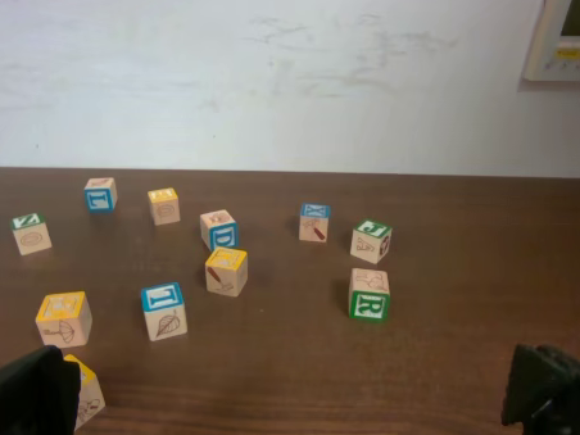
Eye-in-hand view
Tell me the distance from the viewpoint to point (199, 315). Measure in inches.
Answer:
~14.0 inches
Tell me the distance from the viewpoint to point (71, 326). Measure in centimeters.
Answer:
~30.7 centimeters
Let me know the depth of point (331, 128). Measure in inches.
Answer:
~23.8 inches
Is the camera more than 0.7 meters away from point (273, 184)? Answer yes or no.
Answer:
No
